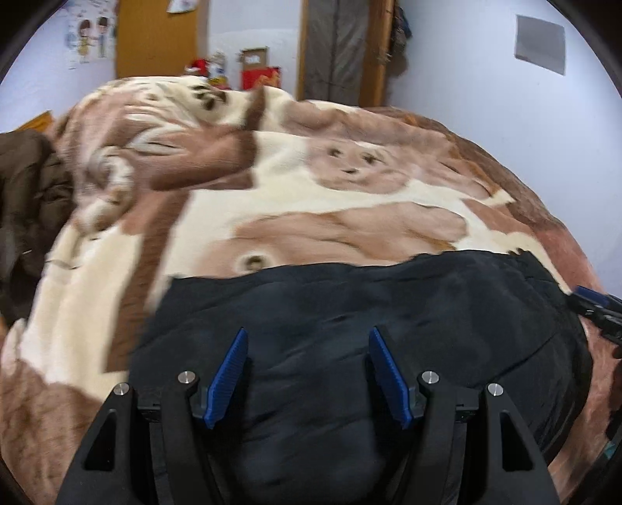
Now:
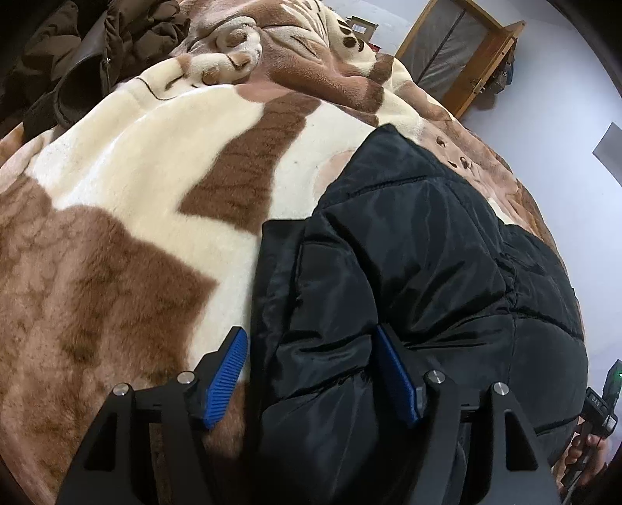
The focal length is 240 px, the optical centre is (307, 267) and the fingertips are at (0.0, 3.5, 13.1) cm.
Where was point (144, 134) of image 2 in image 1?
[70, 318]
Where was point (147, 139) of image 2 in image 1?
[73, 321]
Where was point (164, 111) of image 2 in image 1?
[75, 288]
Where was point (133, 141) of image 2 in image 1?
[67, 327]
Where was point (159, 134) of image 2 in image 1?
[78, 312]
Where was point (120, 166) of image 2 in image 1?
[67, 348]
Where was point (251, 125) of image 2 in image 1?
[134, 265]
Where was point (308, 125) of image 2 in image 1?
[176, 238]
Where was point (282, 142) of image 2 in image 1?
[154, 275]
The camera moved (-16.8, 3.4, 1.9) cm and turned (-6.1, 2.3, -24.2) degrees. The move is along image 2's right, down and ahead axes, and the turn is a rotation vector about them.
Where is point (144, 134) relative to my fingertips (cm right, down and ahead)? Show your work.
In image 1: (70, 318)
Lens distortion: too large to triangulate
Estimated depth: about 16.3 cm
Right of the camera: about -15.7 cm
Down from the camera: about -12.7 cm
From the fingertips = (right, down, depth) - fingertips = (-15.7, -12.7, 16.3) - (0.0, 3.5, 13.1) = (-15.7, -16.2, 3.2) cm
Between the fingers? no
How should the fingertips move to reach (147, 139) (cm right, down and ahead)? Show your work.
In image 1: (73, 321)
Lens distortion: too large to triangulate
Estimated depth: about 16.3 cm
Right of the camera: about -15.1 cm
Down from the camera: about -12.0 cm
From the fingertips = (right, down, depth) - fingertips = (-15.1, -12.0, 16.3) - (0.0, 3.5, 13.1) = (-15.1, -15.5, 3.2) cm
Between the fingers? no
